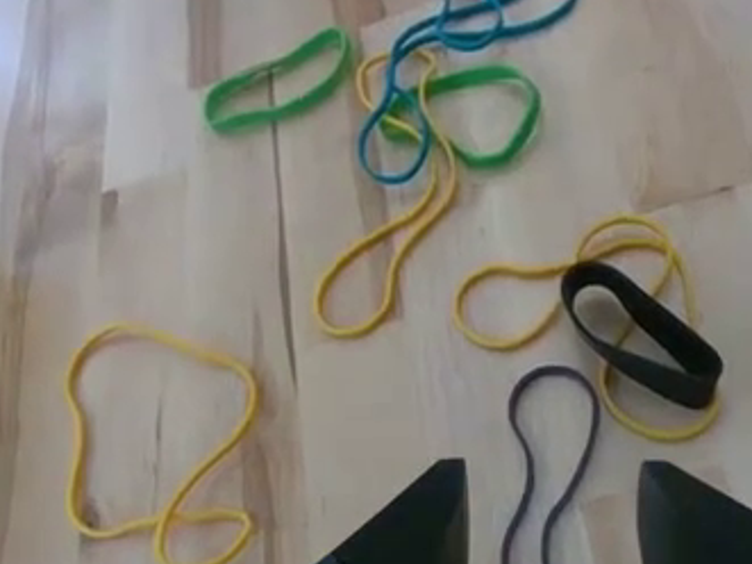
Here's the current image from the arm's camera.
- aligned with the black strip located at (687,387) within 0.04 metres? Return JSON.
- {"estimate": false}
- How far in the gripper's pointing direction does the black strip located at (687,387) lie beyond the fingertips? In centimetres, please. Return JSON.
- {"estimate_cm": 10.0}
